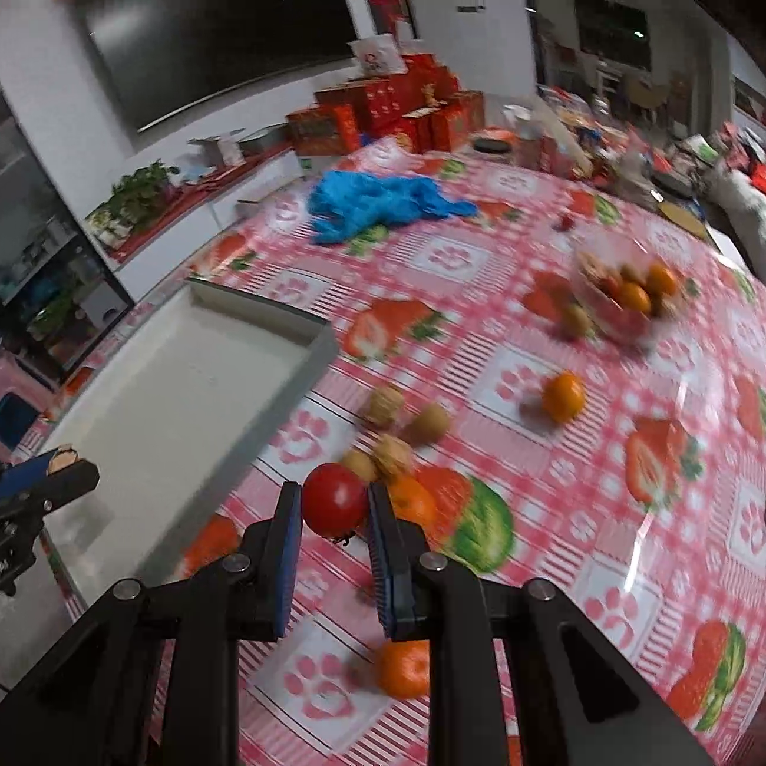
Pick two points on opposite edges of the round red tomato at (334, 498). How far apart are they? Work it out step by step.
Real span ≈ 2.5 cm
Edges: (334, 462), (334, 538)
Span in pixels = 538 - 462 = 76 px
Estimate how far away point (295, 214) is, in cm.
45.0
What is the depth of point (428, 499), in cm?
19.3
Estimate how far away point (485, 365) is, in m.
0.261
